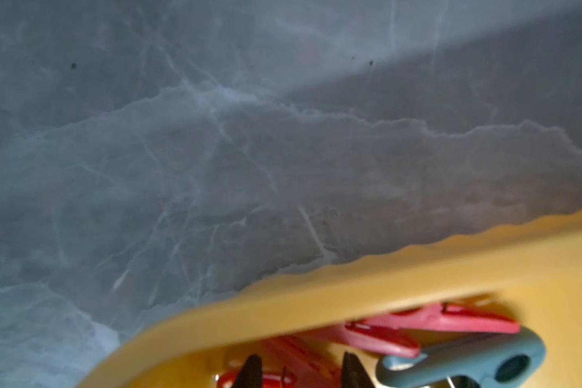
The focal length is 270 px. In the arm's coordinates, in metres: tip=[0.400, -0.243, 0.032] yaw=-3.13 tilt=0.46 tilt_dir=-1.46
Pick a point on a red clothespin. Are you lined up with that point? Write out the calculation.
Red clothespin: pixel (308, 387)
Where the gripper would land: (306, 368)
Error right in the picture ≈ 0.001 m
Error up in the picture ≈ -0.006 m
Picture right, in the arm's axes = (cos(yaw), sin(yaw)) = (cos(-3.13), sin(-3.13)) = (-1.000, -0.012)
Picture up, in the arm's axes = (-sin(yaw), cos(yaw)) = (0.012, -1.000)
Move = error right × picture right + error up × picture up = 0.001 × (-1.000, -0.012) + (-0.006) × (0.012, -1.000) = (-0.001, 0.006) m
Goal = tip + move = (0.400, -0.243) + (-0.001, 0.006) = (0.399, -0.237) m
Length of the move = √((-0.001)² + 0.006²) = 0.006 m
Lined up (within 0.02 m)? 0.006 < 0.02, so yes
